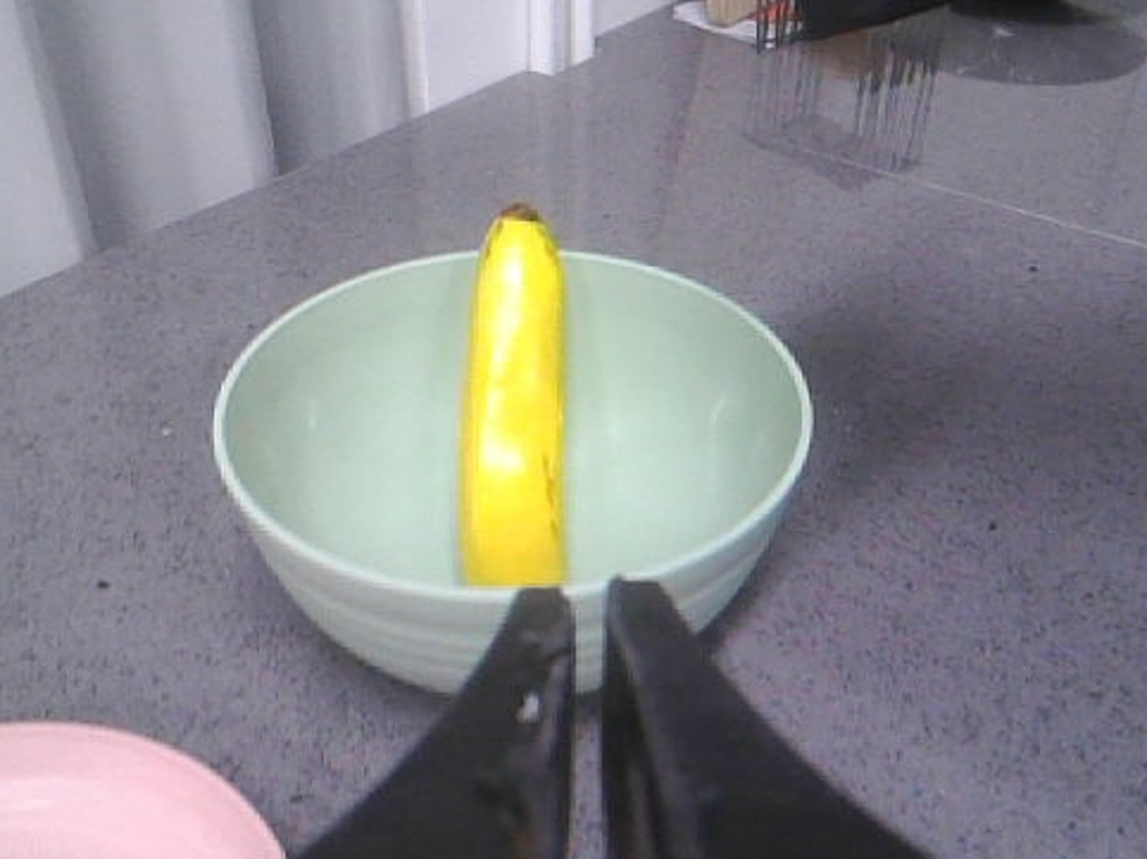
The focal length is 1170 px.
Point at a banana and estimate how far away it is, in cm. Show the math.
Location: (512, 415)
Edges: (464, 395), (561, 394)
Span in the image = √((561 − 464)² + (395 − 394)²) = 97 px
Actual span ≈ 3.7 cm
Distance from the camera = focal length × actual span / span in the image = 1170 × 3.7 / 97 = 44.6 cm
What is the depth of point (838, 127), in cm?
82.8
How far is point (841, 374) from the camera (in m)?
0.577
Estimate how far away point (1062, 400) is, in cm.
56.6
